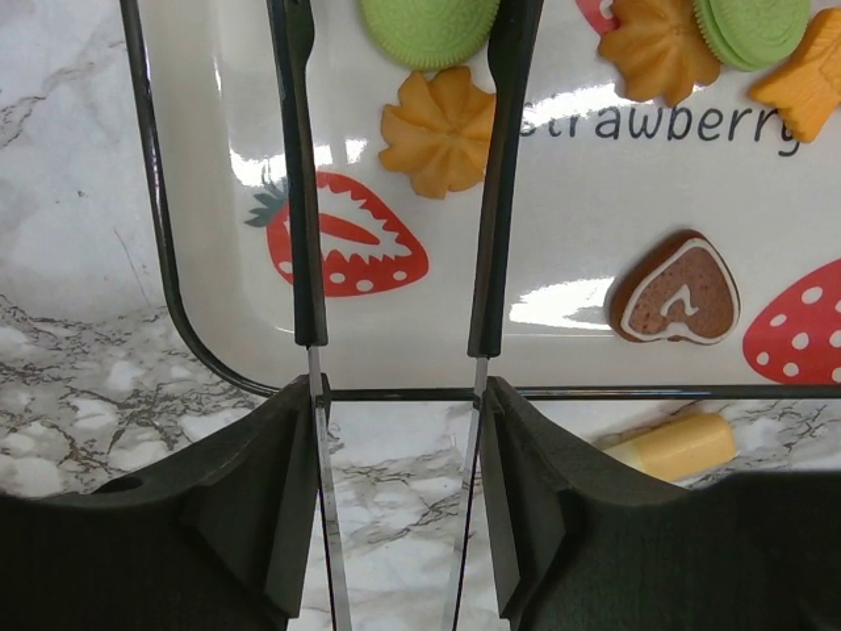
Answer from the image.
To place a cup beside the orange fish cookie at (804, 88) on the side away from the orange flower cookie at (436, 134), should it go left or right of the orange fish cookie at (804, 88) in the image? right
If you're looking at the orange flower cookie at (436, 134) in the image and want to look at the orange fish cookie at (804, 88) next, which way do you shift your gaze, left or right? right
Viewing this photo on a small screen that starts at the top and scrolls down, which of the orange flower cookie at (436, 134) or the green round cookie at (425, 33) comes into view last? the orange flower cookie
